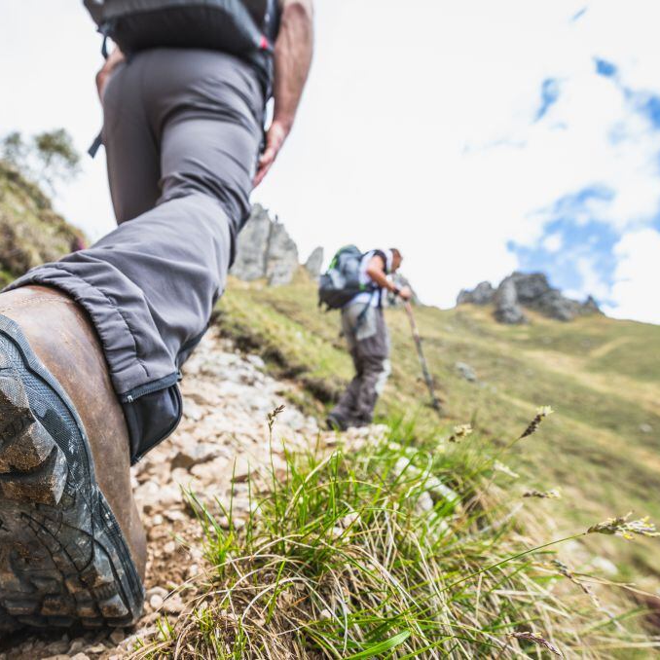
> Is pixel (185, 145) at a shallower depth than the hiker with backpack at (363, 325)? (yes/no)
Yes
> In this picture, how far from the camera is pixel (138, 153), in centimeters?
146.1
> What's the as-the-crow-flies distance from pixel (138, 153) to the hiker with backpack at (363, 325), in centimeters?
299.6
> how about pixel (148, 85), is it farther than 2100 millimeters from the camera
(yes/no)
No
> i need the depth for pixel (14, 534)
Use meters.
0.775
